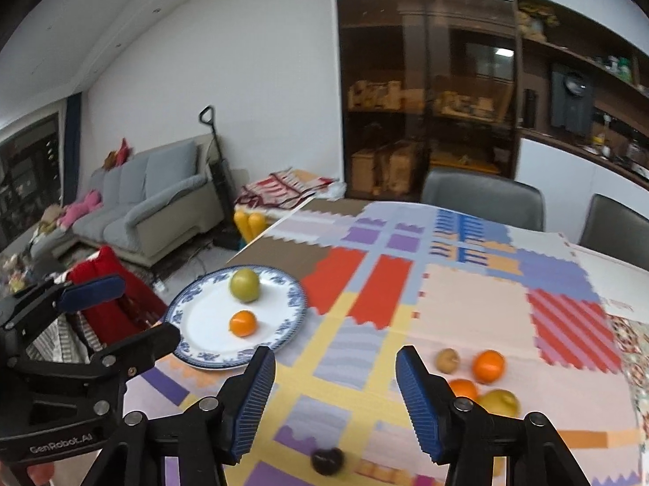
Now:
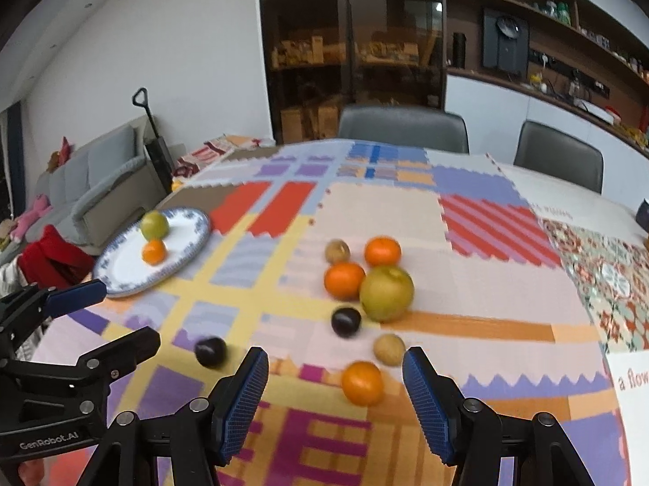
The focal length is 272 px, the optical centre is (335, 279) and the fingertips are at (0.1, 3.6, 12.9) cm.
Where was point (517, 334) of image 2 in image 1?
[581, 442]
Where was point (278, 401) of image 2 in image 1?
out of view
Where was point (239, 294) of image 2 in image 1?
[349, 394]
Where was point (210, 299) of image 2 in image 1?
[316, 395]
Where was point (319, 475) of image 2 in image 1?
out of view
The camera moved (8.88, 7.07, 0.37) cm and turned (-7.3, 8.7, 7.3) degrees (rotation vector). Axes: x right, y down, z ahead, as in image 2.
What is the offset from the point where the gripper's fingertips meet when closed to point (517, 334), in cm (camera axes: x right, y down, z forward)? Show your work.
Same point in image 1: (581, 442)
Lens distortion: too large to triangulate
Depth by eye ~ 22.3 cm
Right of the camera ~ 18.1 cm
Down from the camera ~ 5.5 cm
From the fingertips = (right, down, depth) - fingertips = (18.1, 5.5, 22.3) - (0.1, 3.6, 12.9) = (18.0, 1.9, 9.4) cm
Is that point where the fingertips would close? no
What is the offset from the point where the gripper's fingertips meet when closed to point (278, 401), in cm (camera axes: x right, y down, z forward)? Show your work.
Same point in image 1: out of view, so can't triangulate
Depth by eye ~ 19.4 cm
Right of the camera ~ -4.5 cm
Down from the camera ~ 9.6 cm
From the fingertips = (right, down, depth) - fingertips = (-4.5, 9.6, 19.4) - (0.1, 3.6, 12.9) = (-4.6, 6.0, 6.5) cm
Is that point where the fingertips would close? no
